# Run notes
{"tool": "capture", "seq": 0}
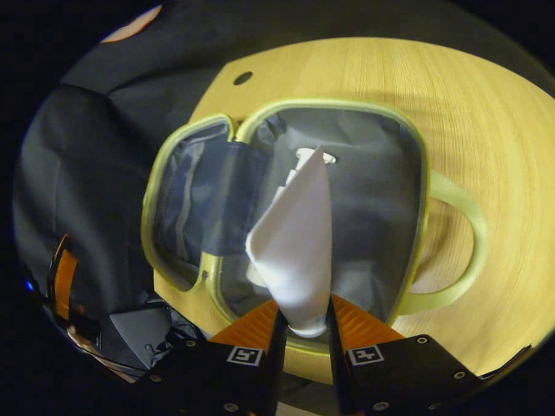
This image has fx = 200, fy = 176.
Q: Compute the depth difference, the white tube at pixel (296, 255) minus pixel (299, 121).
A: Around -0.176 meters, I think.
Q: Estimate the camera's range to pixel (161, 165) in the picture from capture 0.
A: 0.339 meters.
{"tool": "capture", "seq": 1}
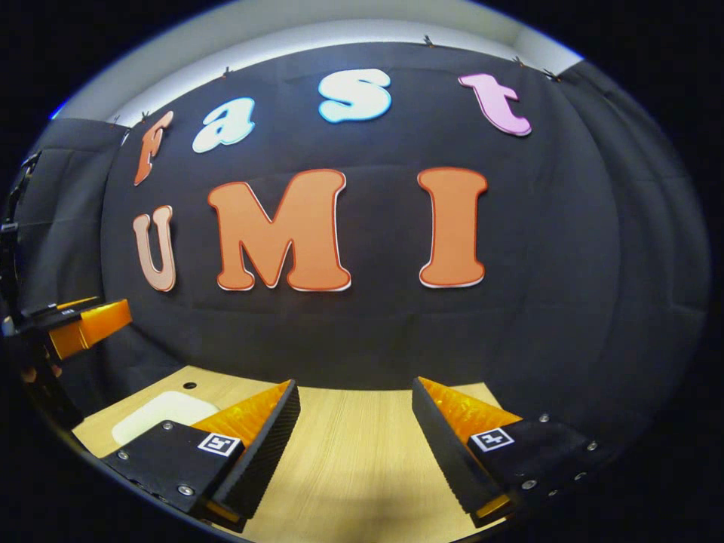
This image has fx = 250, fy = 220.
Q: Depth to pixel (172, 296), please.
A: Estimated at 0.610 meters.
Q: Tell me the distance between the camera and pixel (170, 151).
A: That's 0.513 meters.
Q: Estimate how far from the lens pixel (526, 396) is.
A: Around 0.532 meters.
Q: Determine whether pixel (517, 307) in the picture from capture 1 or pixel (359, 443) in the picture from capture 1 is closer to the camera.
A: Should be pixel (359, 443) in the picture from capture 1.
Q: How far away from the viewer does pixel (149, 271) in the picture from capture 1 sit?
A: I'd say 0.586 meters.
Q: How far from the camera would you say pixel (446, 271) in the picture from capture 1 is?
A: About 0.545 meters.
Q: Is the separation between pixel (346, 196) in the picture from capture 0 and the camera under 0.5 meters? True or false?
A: true
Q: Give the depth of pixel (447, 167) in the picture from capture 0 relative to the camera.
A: Depth: 0.178 meters.
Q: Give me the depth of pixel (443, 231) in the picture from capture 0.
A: The camera is 0.175 meters from pixel (443, 231) in the picture from capture 0.
